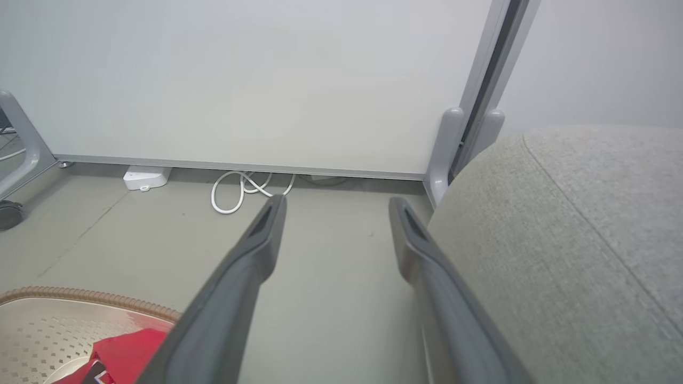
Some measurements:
camera-nearest of pixel x=142, y=174 and the rounded grey woven seat at x=576, y=223 = rounded grey woven seat at x=576, y=223
sensor-to-pixel x=280, y=297 distance (inches) = 17.6
spatial distance pixel x=63, y=121 to the rounded grey woven seat at x=576, y=223 (inches) = 34.6
